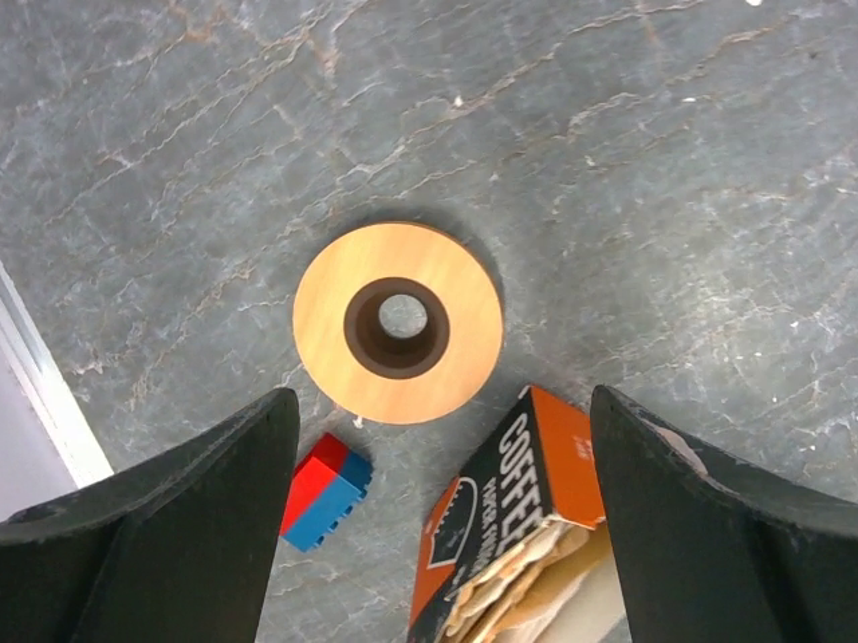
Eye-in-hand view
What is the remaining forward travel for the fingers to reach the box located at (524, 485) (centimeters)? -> 3.7 centimeters
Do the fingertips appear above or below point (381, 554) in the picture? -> above
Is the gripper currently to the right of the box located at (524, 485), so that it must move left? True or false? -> false
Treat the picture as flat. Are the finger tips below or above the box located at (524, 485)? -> above
